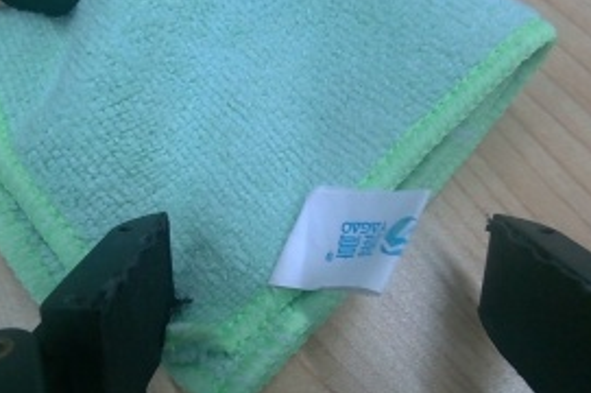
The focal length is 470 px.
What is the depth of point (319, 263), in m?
0.091
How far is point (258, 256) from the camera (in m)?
0.093
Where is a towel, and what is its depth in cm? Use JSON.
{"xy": [240, 81], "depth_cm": 10.8}
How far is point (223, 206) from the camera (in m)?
0.097
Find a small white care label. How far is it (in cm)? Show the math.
Position in the image: (356, 223)
Endpoints: (347, 286), (352, 190)
Size in pixels = sqrt((352 - 347)^2 + (286 - 190)^2) = 96 px
Actual size ≈ 1.9 cm
Depth = focal length * actual size / size in pixels = 470 * 1.9 / 96 = 9.3 cm
